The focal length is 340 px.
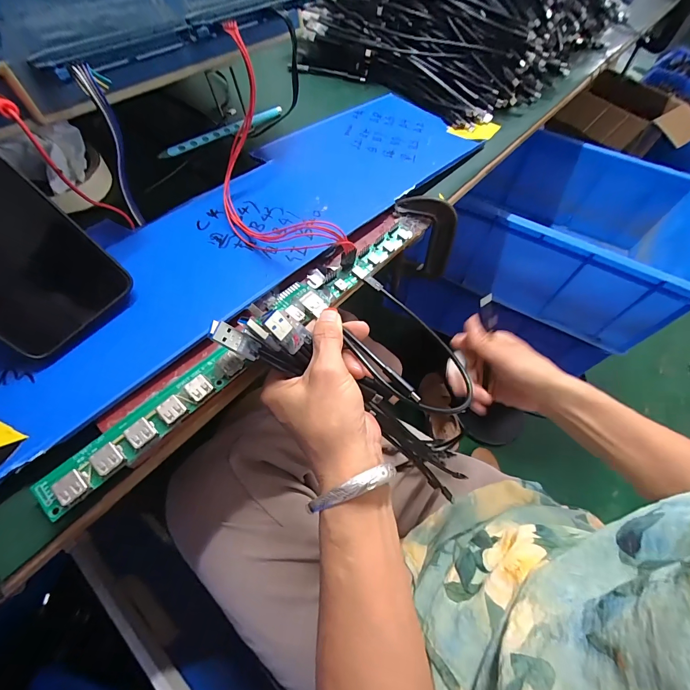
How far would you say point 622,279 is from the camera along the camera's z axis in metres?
0.51

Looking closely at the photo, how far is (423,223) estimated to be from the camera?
0.31m

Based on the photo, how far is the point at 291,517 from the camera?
322mm

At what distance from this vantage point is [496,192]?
76.4cm

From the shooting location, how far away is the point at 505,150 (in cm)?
40.0

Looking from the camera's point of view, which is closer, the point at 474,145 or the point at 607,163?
the point at 474,145

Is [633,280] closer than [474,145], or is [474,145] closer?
[474,145]

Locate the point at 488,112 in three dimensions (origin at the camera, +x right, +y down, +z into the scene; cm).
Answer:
(17.8, -28.9, 42.1)

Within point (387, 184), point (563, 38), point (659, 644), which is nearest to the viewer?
point (659, 644)

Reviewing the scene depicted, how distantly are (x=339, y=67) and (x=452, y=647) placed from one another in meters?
0.65

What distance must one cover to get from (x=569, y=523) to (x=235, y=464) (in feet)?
1.12

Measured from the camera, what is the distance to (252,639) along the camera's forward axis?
0.29 metres

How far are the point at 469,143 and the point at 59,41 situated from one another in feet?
1.19

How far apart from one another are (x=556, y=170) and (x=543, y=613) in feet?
2.69

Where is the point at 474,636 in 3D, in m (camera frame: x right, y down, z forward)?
(0.103, 0.233, 0.270)

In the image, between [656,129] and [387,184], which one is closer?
[387,184]

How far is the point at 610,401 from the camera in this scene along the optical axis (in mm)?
310

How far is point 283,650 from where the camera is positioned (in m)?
0.29

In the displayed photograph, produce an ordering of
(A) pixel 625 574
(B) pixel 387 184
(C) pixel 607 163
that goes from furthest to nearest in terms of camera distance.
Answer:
(C) pixel 607 163, (B) pixel 387 184, (A) pixel 625 574

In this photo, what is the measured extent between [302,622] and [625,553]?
25.2 centimetres

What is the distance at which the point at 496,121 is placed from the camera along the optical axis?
43.0 centimetres

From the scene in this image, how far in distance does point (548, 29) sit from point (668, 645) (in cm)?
67.2

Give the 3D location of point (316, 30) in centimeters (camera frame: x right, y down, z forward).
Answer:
(-3.8, -40.9, 44.0)
